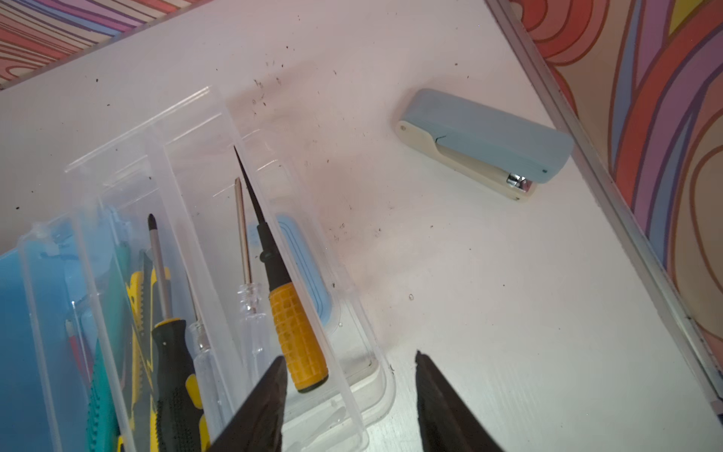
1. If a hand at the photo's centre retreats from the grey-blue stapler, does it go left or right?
left
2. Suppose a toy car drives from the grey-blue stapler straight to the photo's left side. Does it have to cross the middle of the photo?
yes
